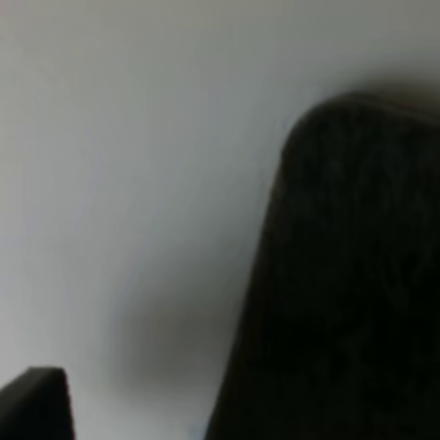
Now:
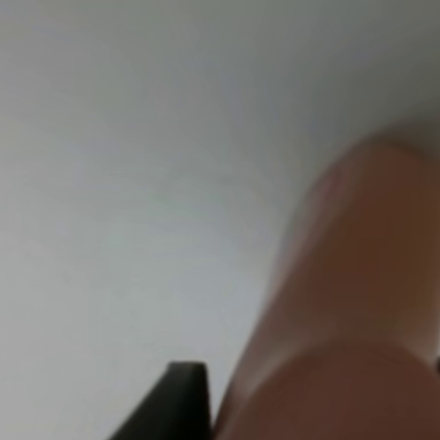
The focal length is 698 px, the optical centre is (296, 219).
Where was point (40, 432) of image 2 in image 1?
out of view
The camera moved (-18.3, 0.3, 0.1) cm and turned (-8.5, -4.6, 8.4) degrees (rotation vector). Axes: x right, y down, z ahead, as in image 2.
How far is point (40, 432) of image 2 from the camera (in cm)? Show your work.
Same point in image 1: out of view, so can't triangulate
Depth ≈ 19.1 cm
